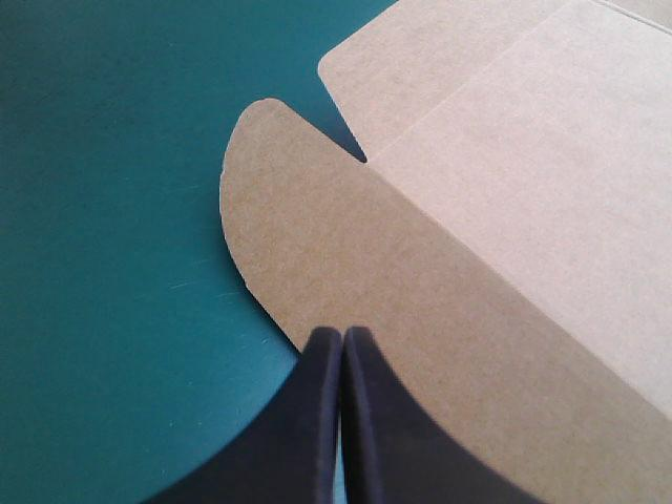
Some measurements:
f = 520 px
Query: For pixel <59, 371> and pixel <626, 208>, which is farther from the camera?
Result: pixel <59, 371>
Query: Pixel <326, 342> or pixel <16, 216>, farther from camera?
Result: pixel <16, 216>
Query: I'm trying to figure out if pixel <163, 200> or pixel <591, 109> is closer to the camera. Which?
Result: pixel <591, 109>
